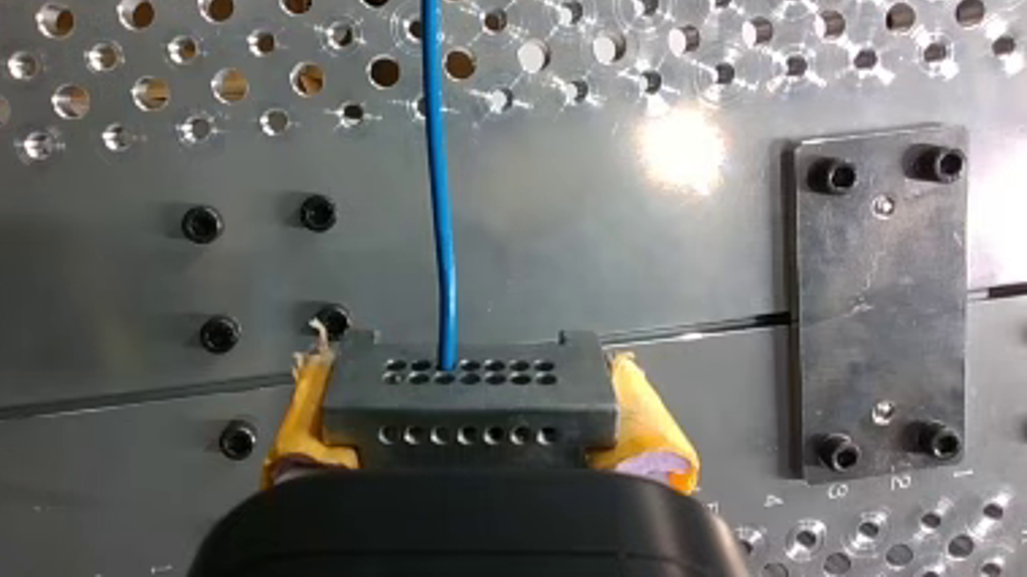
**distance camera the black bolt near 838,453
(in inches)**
9.3 inches

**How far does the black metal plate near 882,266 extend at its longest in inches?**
3.8 inches

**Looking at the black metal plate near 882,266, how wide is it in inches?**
1.9 inches

